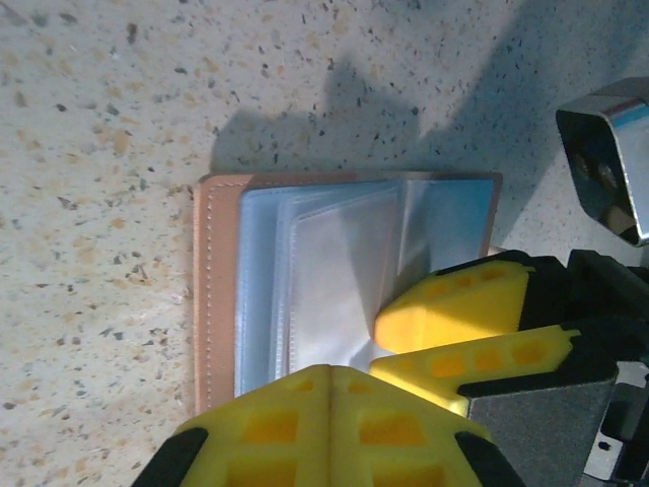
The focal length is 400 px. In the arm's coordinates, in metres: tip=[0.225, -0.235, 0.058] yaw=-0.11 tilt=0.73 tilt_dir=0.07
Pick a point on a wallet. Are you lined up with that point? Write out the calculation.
Wallet: pixel (302, 254)
Going straight down, the gripper lands at: (240, 317)
Error right in the image ≈ 0.022 m
Error up in the image ≈ 0.017 m
Image right, in the arm's axes = (cos(yaw), sin(yaw)) = (cos(-0.11), sin(-0.11)) = (0.994, -0.110)
Image up, in the arm's axes = (-sin(yaw), cos(yaw)) = (0.110, 0.994)
Move = error right × image right + error up × image up = 0.022 × (0.994, -0.110) + 0.017 × (0.110, 0.994) = (0.024, 0.014) m
New position = tip + move = (0.225, -0.235) + (0.024, 0.014) = (0.249, -0.221) m
Length of the move = √(0.024² + 0.014²) = 0.028 m
Lined up (within 0.02 m)? 0.028 ≥ 0.02, so no
